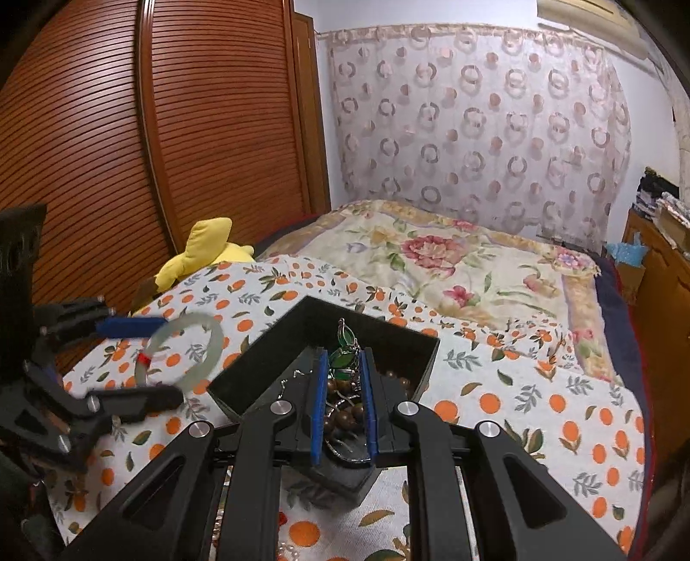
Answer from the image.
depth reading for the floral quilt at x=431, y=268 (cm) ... 89.4
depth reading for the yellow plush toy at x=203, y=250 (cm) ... 56.5
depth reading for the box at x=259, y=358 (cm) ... 20.8
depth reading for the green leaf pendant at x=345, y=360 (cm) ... 12.2
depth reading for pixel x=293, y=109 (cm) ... 100.3
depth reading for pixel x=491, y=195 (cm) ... 159.5
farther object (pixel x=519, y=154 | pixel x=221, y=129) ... pixel x=519, y=154
